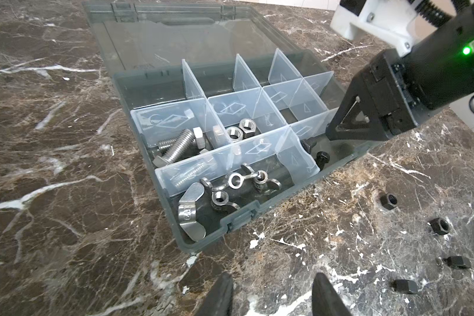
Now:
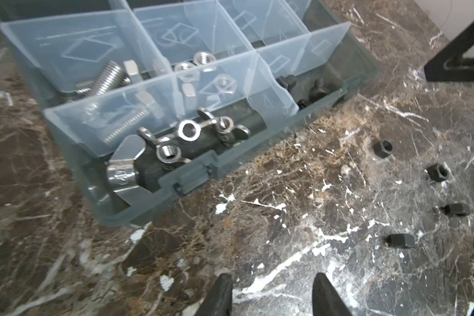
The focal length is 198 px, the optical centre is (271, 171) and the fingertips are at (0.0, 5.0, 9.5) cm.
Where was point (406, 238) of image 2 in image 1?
[409, 284]
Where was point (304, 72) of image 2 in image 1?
[321, 134]
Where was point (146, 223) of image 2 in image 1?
[200, 251]
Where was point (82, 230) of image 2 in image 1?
[153, 253]
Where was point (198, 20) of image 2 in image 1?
[246, 99]
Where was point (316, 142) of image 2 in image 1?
[331, 193]
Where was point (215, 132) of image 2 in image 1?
[253, 181]
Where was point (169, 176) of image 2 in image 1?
[227, 218]
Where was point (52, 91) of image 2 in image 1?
[145, 148]
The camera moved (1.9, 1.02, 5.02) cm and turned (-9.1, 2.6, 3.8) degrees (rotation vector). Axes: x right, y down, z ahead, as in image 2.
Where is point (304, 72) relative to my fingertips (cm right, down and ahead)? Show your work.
Match in image 1: (321, 134)
Lens distortion: small, but non-square pixels can throw off triangulation
Depth ≈ 26.5 cm
Right of the camera ≈ 4.4 cm
Down from the camera ≈ -12.5 cm
Offset = (right, down, depth) − fingertips = (4.4, -12.5, 26.5) − (0.0, 5.0, 9.5) = (4.4, -17.5, 17.0) cm
Between the fingers? no
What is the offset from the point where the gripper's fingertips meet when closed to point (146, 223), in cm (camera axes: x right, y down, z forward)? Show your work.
Match in image 1: (200, 251)
Lens distortion: small
Without the rotation = (200, 251) rotated by (9.1, -2.6, -3.8) degrees = (198, 222)
Shift in x = 198 − 146 = 52 px
Pixels from centre = 198 − 271 = -73 px
Depth = (focal length × move right − pixels from centre × move ahead) ÷ shift = (198 × 1.9 − (-73) × 5.02) ÷ 52 = (376.2 − (-366.46)) ÷ 52 = 742.66 ÷ 52 = 14.3 cm
Right of the camera ≈ -9.1 cm
Down from the camera ≈ 3.5 cm
Offset = (right, down, depth) − fingertips = (-9.1, 3.5, 14.3) − (0.0, 5.0, 9.5) = (-9.1, -1.5, 4.8) cm
Between the fingers? no
